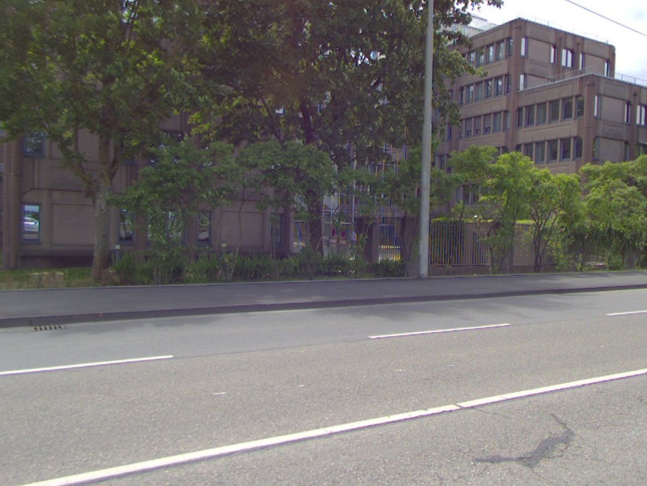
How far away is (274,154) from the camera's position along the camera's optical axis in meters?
15.1

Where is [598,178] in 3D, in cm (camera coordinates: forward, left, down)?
(2354, -1159, -262)

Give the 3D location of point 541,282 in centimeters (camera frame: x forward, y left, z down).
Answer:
(1585, -616, 107)

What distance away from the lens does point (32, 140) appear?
27291 mm

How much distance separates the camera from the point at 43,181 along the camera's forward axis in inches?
953

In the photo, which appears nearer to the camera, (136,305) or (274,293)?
(136,305)

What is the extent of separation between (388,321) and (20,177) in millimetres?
20191

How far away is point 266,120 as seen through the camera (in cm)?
1802

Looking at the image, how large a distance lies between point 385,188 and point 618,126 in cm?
3346

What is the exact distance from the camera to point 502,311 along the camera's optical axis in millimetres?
11081

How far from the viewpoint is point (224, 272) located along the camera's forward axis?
50.3 feet

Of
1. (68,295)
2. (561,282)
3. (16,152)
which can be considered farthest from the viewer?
(16,152)

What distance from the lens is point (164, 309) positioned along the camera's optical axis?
33.3ft

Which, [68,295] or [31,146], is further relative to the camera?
[31,146]

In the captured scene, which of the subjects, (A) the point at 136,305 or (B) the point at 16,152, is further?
(B) the point at 16,152

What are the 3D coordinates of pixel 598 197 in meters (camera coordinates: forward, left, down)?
(22.51, -11.09, -1.75)

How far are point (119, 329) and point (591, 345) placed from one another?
6838mm

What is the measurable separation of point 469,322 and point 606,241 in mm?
21411

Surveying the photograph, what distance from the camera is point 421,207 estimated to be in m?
16.7

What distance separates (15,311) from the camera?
914 cm

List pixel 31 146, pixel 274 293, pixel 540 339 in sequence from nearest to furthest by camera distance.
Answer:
1. pixel 540 339
2. pixel 274 293
3. pixel 31 146

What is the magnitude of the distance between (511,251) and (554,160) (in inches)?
849

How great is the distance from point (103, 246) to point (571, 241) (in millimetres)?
19999
